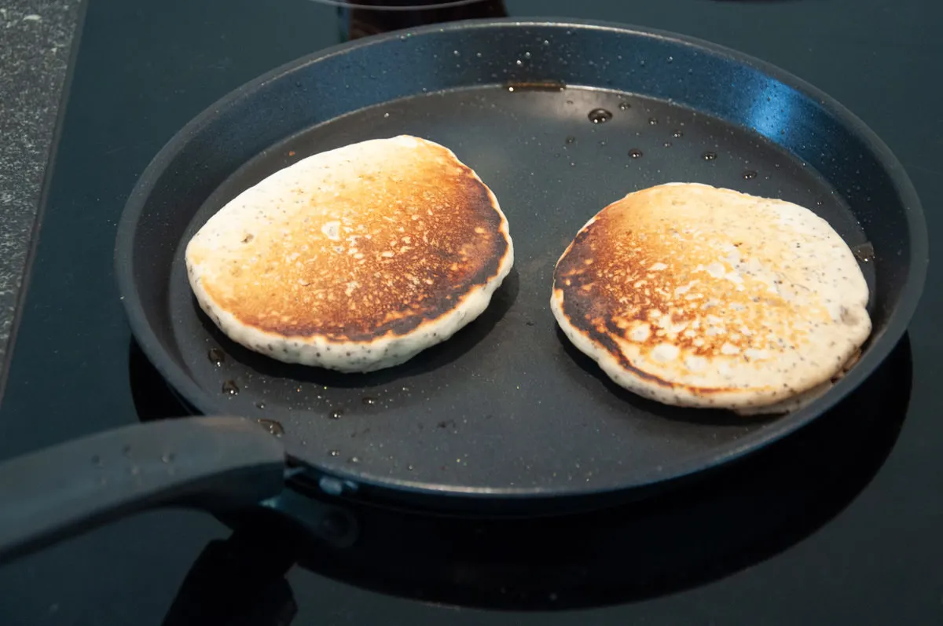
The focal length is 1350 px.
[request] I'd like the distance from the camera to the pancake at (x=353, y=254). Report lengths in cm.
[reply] Around 43.9 centimetres.
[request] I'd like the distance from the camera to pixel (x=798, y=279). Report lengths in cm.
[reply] Around 42.6 centimetres.
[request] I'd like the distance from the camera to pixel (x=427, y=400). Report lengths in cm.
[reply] Around 41.9 centimetres.
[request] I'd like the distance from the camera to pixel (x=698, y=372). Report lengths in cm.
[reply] Around 40.4 centimetres.
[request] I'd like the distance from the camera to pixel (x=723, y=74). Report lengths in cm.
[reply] Around 50.2 centimetres.
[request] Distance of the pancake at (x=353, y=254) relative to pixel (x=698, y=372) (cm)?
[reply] The distance is about 11.8 centimetres.
